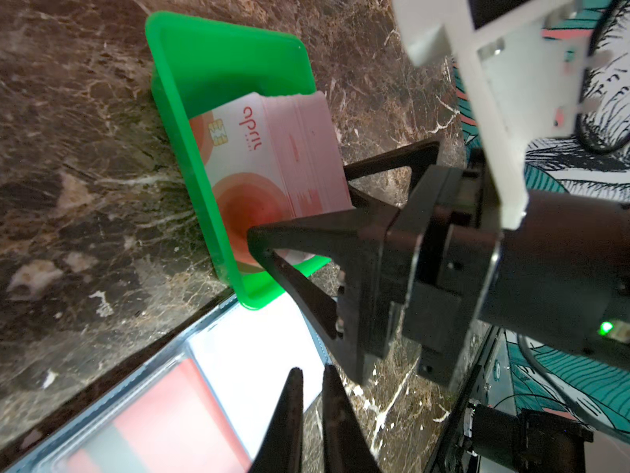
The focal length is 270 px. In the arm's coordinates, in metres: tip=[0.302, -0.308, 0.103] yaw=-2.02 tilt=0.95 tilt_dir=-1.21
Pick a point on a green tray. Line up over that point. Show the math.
Green tray: pixel (220, 61)
Spot straight below the gripper: (217, 342)
Gap right in the image ≈ -0.017 m
Gap up in the image ≈ 0.142 m
Image right, in the arm's axes = (cos(yaw), sin(yaw)) = (cos(-2.02), sin(-2.02)) = (-0.434, -0.901)
Image up, in the arm's axes = (-sin(yaw), cos(yaw)) = (0.901, -0.434)
Move = gap right · image right + gap up · image up = -0.017 · (-0.434, -0.901) + 0.142 · (0.901, -0.434) = (0.135, -0.046) m
New position = tip + move = (0.302, -0.308) + (0.135, -0.046) = (0.437, -0.354) m
Distance to move = √(0.135² + (-0.046)²) = 0.143 m
Already lined up (within 0.02 m)? 0.143 ≥ 0.02, so no
